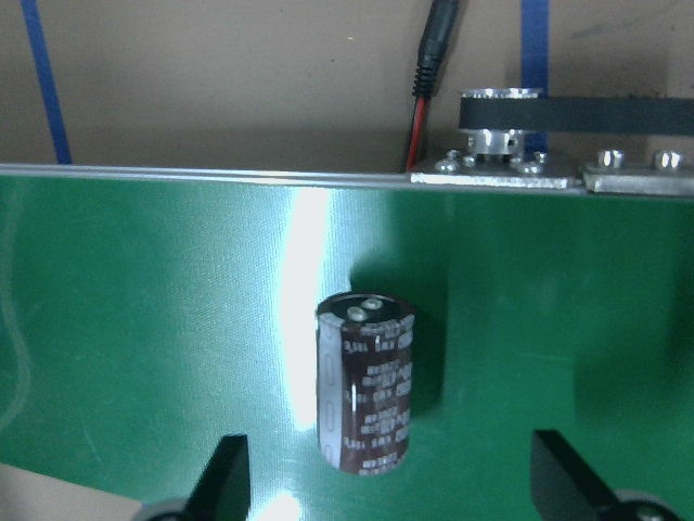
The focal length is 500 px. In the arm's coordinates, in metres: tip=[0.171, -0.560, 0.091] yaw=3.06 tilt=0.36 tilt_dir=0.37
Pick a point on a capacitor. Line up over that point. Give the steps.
Capacitor: at (364, 328)
Where the gripper would land: (387, 445)
Offset right in the picture ≈ -0.005 m
Offset up in the picture ≈ 0.044 m
Picture right, in the arm's axes = (cos(yaw), sin(yaw)) = (cos(3.06), sin(3.06)) = (-0.997, 0.082)
Picture up, in the arm's axes = (-sin(yaw), cos(yaw)) = (-0.082, -0.997)
Move = offset right * picture right + offset up * picture up = -0.005 * (-0.997, 0.082) + 0.044 * (-0.082, -0.997) = (0.001, -0.044) m
Target = tip + move = (0.171, -0.560) + (0.001, -0.044) = (0.172, -0.604) m
Length of the move = sqrt(0.001^2 + (-0.044)^2) = 0.044 m
Lined up already (within 0.02 m)? 0.044 >= 0.02, so no
